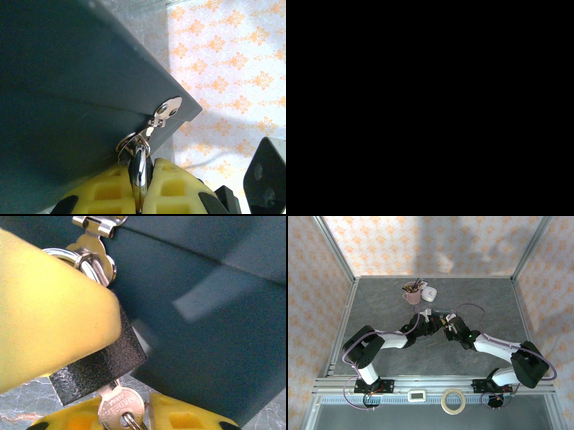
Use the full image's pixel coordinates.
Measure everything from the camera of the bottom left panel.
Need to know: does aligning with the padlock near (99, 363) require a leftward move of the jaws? Yes
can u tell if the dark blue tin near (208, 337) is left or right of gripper Right, judging by the image.
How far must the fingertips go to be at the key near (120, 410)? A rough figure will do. 0.03 m, roughly.
